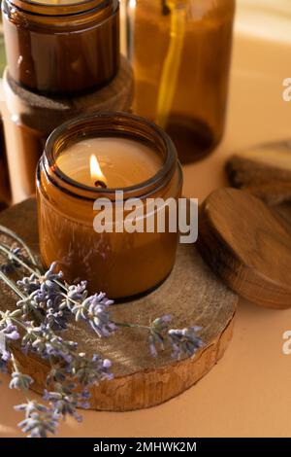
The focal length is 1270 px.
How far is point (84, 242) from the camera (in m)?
0.63
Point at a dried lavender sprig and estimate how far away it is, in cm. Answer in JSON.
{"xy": [32, 408], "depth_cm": 57.2}
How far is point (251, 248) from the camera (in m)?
0.67
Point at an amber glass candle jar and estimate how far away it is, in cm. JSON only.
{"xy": [78, 200], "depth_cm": 61.3}
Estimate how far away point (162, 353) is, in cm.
63.5
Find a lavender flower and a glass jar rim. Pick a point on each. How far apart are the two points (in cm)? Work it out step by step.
Lavender flower: at (46, 298), depth ≈ 61.3 cm
Glass jar rim: at (115, 132), depth ≈ 65.8 cm
Gap across the image ≈ 8.9 cm
Depth gap = 65.8 - 61.3 = 4.5 cm
Distance = √(gap across the image² + depth gap²) = √(8.9² + 4.5²) = 10.0 cm
